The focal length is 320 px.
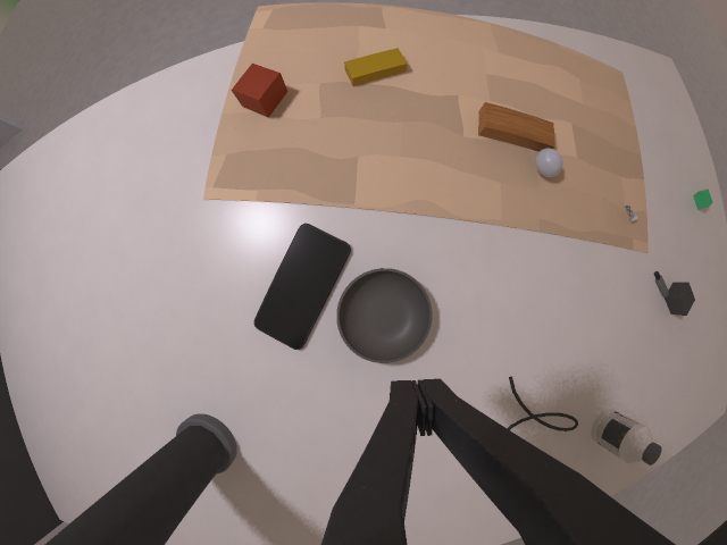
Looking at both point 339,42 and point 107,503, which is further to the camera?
point 339,42

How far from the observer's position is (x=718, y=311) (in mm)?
382

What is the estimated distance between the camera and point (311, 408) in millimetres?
382

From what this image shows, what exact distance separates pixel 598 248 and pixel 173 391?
64.9cm

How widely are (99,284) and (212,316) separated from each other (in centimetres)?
22.2

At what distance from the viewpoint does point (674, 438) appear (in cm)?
37.6

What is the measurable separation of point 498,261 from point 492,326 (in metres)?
0.083

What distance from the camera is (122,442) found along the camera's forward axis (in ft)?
1.247

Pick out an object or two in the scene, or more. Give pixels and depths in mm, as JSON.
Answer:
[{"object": "cube", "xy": [260, 90], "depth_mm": 344}, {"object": "phone", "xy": [301, 285], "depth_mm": 378}, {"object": "ball", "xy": [549, 162], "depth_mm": 353}, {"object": "bowl", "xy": [384, 316], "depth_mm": 381}, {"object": "block", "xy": [516, 127], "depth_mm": 362}, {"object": "bottle", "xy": [625, 437], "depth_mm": 303}]

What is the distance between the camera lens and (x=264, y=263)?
15.26 inches

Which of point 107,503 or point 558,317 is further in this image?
point 558,317

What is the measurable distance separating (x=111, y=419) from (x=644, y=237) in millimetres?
927

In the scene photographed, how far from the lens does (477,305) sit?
38.5 centimetres

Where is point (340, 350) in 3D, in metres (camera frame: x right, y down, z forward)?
(-0.028, 0.095, 0.384)

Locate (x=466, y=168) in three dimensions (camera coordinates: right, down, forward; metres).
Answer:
(0.133, -0.134, 0.388)

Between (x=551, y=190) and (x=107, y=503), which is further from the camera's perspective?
(x=551, y=190)

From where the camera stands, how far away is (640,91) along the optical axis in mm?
395

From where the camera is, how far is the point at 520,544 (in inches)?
46.83
